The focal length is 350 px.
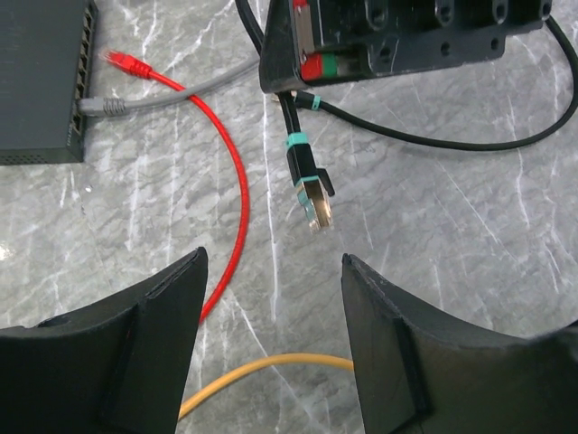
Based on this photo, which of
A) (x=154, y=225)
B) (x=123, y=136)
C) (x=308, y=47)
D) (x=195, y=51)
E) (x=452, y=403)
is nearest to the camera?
(x=452, y=403)

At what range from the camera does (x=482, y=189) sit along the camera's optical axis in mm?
302

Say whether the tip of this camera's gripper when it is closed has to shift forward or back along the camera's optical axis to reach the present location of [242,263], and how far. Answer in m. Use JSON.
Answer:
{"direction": "forward", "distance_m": 0.115}

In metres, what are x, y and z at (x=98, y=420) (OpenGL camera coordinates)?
(-0.038, -0.041, -0.070)

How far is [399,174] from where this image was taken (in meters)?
0.299

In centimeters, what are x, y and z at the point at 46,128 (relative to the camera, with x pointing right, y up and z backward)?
(-17.7, 6.6, -25.7)

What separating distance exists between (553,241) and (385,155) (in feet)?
0.515

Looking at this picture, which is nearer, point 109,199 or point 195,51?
point 109,199

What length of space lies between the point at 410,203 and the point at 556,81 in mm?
214

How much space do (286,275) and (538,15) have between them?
0.207 meters

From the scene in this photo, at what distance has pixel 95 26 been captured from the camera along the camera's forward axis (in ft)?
1.043

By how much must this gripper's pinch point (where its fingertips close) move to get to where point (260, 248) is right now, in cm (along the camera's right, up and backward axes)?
(-1.5, -0.4, -12.0)

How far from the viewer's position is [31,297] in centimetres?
24.4

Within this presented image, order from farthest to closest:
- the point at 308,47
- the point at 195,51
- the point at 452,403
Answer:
the point at 195,51 > the point at 308,47 > the point at 452,403

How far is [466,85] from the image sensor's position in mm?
335

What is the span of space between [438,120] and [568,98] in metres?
0.142

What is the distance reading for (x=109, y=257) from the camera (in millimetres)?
257

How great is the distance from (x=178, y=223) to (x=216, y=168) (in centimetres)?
5.4

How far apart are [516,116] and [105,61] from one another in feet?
1.242

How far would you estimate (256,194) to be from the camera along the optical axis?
0.926ft

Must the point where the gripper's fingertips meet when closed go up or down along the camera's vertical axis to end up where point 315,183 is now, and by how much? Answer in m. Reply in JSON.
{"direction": "up", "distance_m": 0.032}

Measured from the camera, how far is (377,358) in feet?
0.301

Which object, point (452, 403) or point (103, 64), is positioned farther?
point (103, 64)

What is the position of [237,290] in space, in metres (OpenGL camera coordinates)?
(-0.036, -0.052, -0.258)

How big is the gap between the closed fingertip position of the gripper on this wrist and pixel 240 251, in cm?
11.9

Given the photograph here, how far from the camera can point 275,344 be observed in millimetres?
249

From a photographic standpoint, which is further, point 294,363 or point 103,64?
point 103,64
